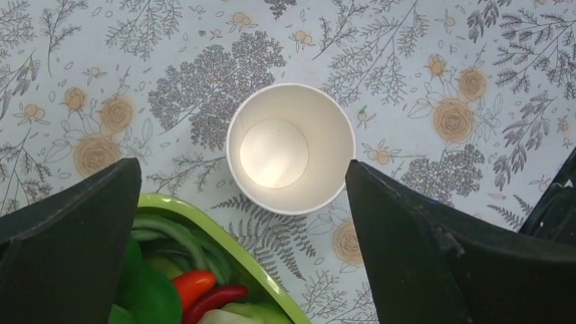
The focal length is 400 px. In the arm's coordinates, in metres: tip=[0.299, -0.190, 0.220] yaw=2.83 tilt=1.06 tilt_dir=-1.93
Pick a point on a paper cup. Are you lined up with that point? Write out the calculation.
Paper cup: at (291, 137)
Spot straight below the gripper: (227, 183)
Error right in the image ~ 0.055 m
Error up in the image ~ 0.040 m
Image right, in the arm's axes = (cos(yaw), sin(yaw)) = (cos(2.83), sin(2.83)) = (-0.952, 0.307)
Image up, in the arm's axes = (-sin(yaw), cos(yaw)) = (-0.307, -0.952)
Move = error right * image right + error up * image up = 0.055 * (-0.952, 0.307) + 0.040 * (-0.307, -0.952) = (-0.065, -0.021) m
Target = tip + move = (0.299, -0.190) + (-0.065, -0.021) = (0.234, -0.211) m
Distance to move = sqrt((-0.065)**2 + (-0.021)**2) = 0.068 m
Lined up (within 0.02 m)? 0.068 >= 0.02, so no
